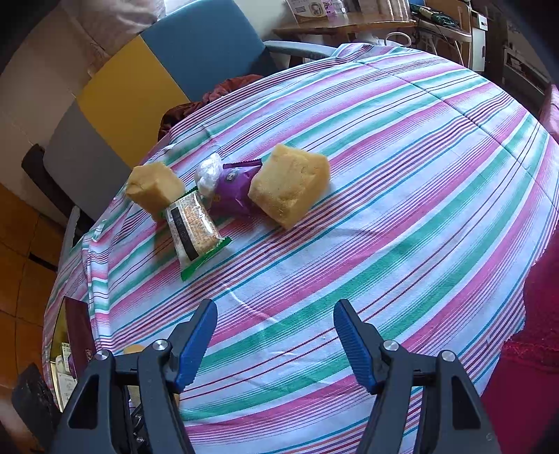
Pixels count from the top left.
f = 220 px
[request] Where along the depth axis is pixel <360, 264>, counting from the camera?
A: 30.6 centimeters
B: 15.9 centimeters
[reply] B
[request] i need the depth for pixel <347, 329>
A: 4.5 centimeters
B: 1.1 centimeters
C: 9.3 centimeters
D: 2.2 centimeters
[reply] C
[request] Find the depth of pixel <440, 201>.
A: 7.3 centimeters
B: 15.0 centimeters
[reply] B
[request] In three-dimensional space, how far apart are pixel <291, 73> and pixel <347, 329>?
A: 24.9 centimeters
B: 45.0 centimeters
C: 13.8 centimeters
[reply] B
[request] Is pixel <291, 73> more remote from the camera than pixel <418, 160>?
A: Yes
B: No
[reply] A
[request] For my depth test, please say which of pixel <218, 123> and pixel <99, 184> is the farther object.
A: pixel <218, 123>
B: pixel <99, 184>
[reply] B
[request] I want to know how far pixel <418, 160> is from pixel <440, 201>.
A: 11.3 centimeters
B: 2.6 centimeters
C: 5.4 centimeters
[reply] C
